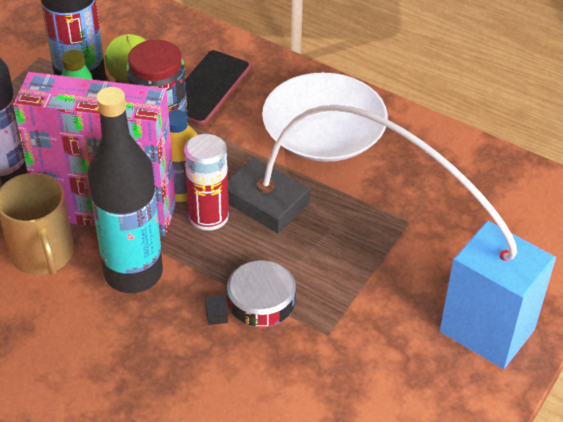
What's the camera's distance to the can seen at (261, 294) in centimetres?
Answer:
143 centimetres.
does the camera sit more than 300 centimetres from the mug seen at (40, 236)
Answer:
No.
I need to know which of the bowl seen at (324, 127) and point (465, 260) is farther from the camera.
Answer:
The bowl seen at (324, 127).
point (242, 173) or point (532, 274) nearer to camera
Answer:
Point (532, 274).
